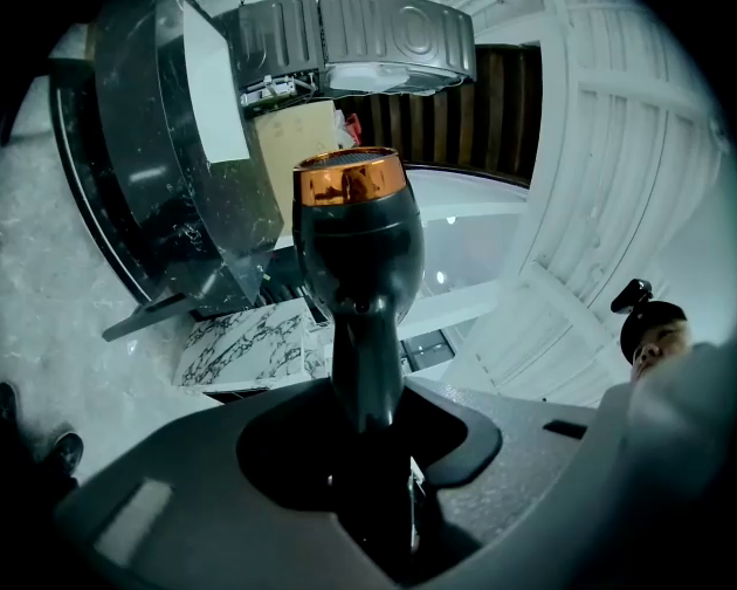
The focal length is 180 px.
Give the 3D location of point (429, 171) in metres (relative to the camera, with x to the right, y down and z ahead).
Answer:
(0.822, -1.664, 2.008)

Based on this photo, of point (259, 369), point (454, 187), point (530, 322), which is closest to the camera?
point (259, 369)

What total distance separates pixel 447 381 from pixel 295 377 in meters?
3.78

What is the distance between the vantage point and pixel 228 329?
34.02 inches

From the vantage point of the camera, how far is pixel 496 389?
2.25 meters

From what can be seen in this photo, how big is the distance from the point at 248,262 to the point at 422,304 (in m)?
1.45

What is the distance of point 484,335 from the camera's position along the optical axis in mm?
2254

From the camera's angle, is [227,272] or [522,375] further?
[522,375]

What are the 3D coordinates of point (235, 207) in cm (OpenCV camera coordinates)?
(-30.5, -19.9, 32.5)

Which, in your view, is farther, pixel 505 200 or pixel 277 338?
pixel 505 200

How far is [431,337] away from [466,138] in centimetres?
516.4

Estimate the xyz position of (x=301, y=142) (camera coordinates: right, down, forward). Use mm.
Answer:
(-248, -559, 502)

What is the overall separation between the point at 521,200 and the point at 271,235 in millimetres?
1875

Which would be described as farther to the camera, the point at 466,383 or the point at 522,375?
the point at 466,383

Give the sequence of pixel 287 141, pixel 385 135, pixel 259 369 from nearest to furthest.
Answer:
pixel 287 141 → pixel 259 369 → pixel 385 135

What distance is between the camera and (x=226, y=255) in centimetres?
27.8

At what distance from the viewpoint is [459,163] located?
1.45 meters

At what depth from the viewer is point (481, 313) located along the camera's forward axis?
163.4 centimetres

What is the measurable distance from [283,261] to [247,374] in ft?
2.54

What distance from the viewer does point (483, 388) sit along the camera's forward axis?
2.53 m

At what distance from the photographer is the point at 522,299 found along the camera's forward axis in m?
1.63

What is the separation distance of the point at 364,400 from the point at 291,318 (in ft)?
2.95

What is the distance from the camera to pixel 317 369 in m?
1.11
